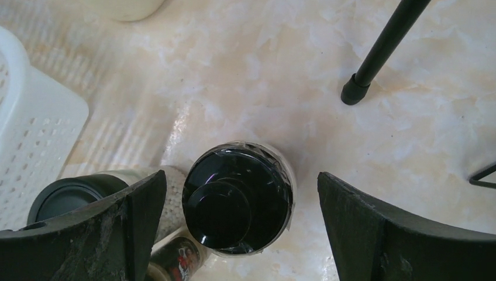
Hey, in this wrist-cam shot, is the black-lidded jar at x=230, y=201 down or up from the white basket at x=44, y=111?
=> down
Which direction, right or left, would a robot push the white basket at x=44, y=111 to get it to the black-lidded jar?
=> right
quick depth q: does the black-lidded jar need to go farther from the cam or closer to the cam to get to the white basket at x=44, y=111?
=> farther
